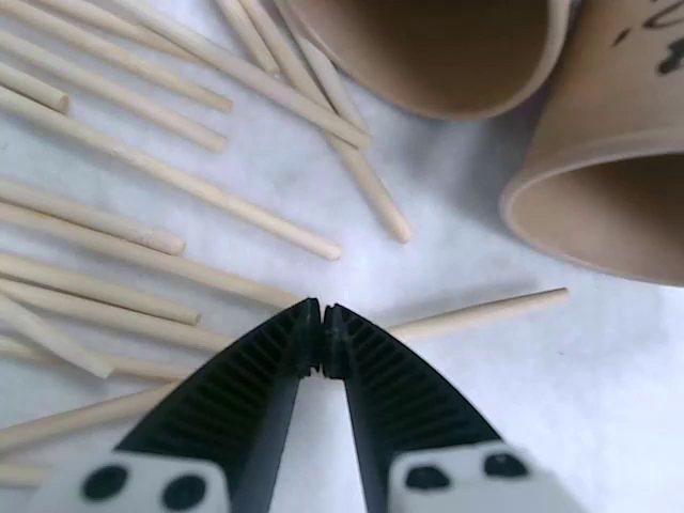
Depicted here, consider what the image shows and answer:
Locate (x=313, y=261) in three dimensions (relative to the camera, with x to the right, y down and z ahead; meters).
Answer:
(-0.011, 0.001, 0.139)

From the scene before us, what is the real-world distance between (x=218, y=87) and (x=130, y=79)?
25 mm

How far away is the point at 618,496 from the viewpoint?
0.443 ft

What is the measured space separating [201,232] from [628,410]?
5.18 inches

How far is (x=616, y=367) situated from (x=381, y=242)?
7.6 centimetres

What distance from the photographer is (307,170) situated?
140mm

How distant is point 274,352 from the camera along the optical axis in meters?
0.112

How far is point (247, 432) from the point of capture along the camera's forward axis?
89 millimetres

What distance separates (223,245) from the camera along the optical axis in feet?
0.455

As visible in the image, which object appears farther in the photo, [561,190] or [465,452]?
[561,190]

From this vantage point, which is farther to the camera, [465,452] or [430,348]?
[430,348]

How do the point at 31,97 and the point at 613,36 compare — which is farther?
the point at 31,97

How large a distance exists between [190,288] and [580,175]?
11.5 cm

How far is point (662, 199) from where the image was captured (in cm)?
13.4

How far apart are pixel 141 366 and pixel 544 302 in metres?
0.114

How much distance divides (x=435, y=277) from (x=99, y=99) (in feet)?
0.362

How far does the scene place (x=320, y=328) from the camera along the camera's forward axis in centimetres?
12.7

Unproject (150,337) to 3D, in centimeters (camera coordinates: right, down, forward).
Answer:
(-5.7, 2.3, 13.6)

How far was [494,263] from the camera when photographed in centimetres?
13.9

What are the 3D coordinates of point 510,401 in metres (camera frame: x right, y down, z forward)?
(0.045, 0.041, 0.136)

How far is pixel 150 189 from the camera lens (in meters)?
0.139
